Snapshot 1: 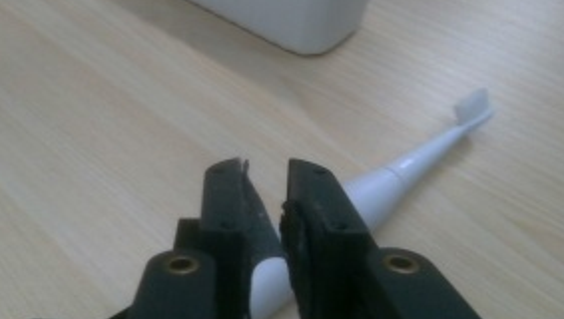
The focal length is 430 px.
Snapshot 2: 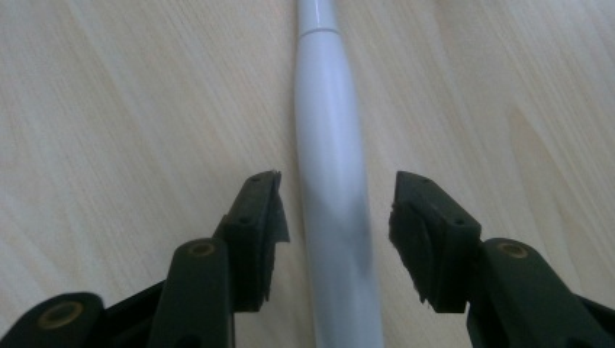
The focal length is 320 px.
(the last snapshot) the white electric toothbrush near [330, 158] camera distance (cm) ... 12.1
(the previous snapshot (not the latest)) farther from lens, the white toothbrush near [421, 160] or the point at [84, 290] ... white toothbrush near [421, 160]
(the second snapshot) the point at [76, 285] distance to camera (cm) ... 12.4
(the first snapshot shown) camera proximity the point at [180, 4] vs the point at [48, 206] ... point at [48, 206]
